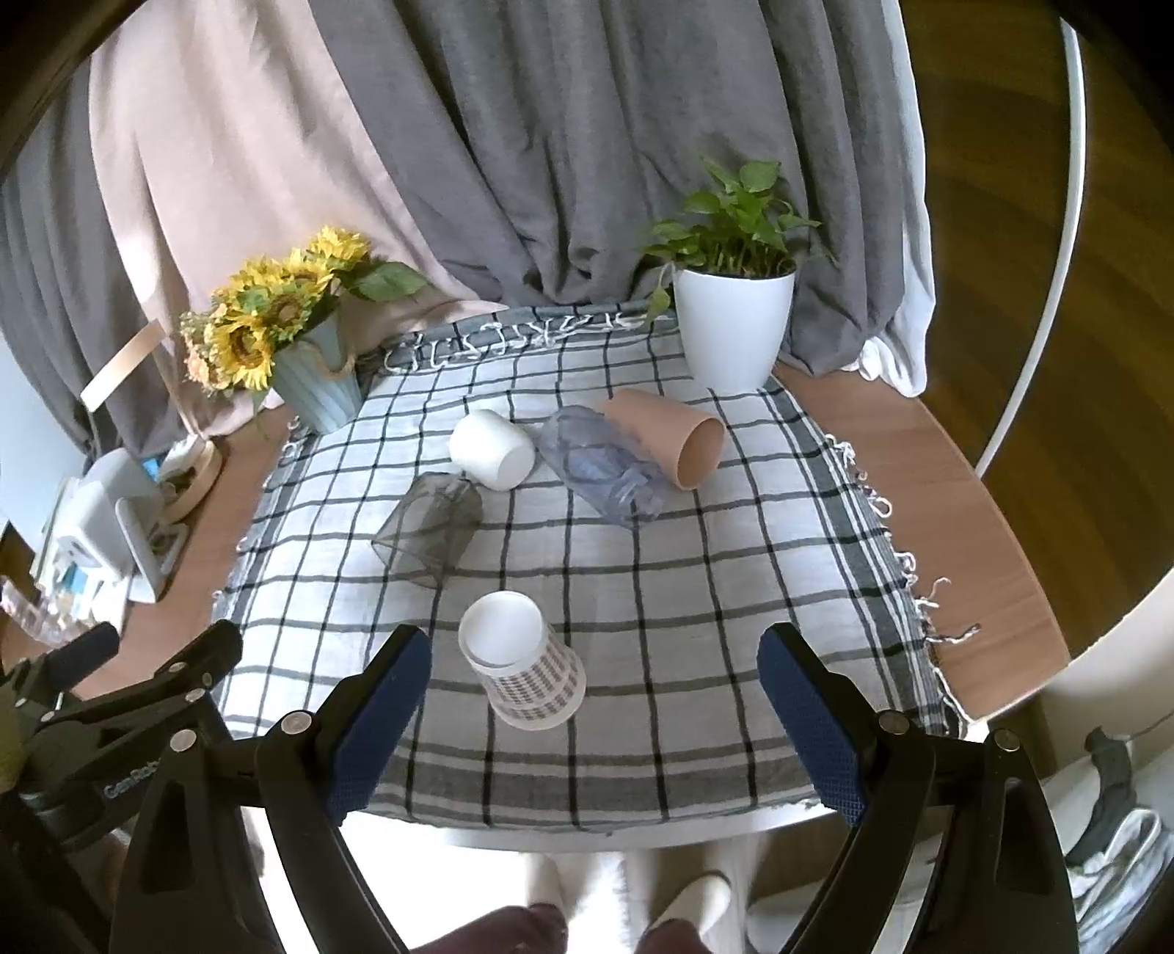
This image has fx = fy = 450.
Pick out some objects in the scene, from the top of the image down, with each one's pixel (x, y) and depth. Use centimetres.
- potted green plant: [731, 265]; 42.4 cm
- yellow sunflower bouquet: [265, 307]; 37.0 cm
- blue flower vase: [314, 375]; 49.2 cm
- brown cup: [687, 442]; 42.5 cm
- white cup: [491, 450]; 41.0 cm
- blue transparent plastic bottle: [595, 458]; 38.1 cm
- checkered tablecloth: [667, 618]; 33.7 cm
- white perforated plastic cup: [530, 678]; 24.4 cm
- white slipper: [543, 877]; 73.5 cm

